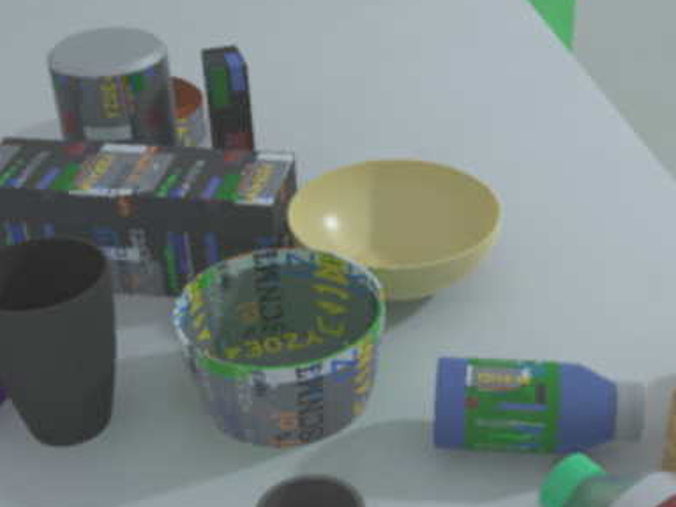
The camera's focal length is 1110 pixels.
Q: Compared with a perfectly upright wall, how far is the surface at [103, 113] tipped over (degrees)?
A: 0
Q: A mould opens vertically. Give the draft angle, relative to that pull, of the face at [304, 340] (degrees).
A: 89
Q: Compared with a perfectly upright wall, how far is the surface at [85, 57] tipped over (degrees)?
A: 90
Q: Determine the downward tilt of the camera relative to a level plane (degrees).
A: 33
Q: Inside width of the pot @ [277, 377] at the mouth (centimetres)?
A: 10.2
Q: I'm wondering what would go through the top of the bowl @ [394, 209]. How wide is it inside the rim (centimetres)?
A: 12.5
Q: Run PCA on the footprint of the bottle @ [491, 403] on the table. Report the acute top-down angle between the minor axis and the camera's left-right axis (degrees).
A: 80
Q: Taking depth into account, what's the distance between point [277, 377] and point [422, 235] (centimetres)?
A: 21.2
